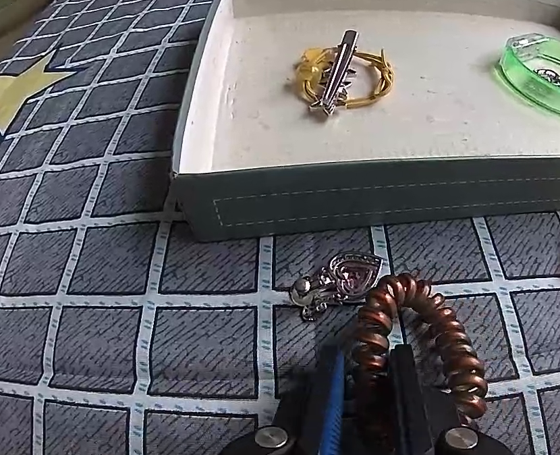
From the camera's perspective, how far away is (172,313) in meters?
0.145

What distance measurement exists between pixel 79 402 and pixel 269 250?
9.1 centimetres

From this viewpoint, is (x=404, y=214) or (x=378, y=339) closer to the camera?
(x=378, y=339)

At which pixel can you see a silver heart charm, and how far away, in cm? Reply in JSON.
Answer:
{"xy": [339, 285], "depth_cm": 14.1}

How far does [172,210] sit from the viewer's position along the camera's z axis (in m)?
0.174

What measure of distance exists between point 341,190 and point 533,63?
7.58 inches

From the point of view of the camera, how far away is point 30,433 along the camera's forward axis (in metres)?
0.120

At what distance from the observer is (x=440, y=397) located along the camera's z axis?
8.9 cm

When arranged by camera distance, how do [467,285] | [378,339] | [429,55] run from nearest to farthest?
[378,339] → [467,285] → [429,55]

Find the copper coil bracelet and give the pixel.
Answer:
(420, 341)

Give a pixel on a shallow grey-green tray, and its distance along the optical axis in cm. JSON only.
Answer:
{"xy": [450, 200], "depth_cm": 14.7}

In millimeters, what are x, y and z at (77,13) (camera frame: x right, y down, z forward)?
(-223, -220, 357)

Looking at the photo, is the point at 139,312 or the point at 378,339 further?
the point at 139,312

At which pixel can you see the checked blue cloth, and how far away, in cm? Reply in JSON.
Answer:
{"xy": [26, 275], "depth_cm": 16.2}

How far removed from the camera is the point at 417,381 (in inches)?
3.72

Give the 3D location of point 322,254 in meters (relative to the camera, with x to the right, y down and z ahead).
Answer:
(0.016, 0.010, 0.153)

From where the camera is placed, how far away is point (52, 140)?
0.220 metres

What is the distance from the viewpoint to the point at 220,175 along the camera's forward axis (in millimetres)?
133

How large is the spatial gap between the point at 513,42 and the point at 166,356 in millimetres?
251

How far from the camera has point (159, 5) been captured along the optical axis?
1.082 ft

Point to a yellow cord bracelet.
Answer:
[312,65]

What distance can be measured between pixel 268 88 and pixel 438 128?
9.3cm

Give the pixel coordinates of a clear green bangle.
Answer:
(556, 77)
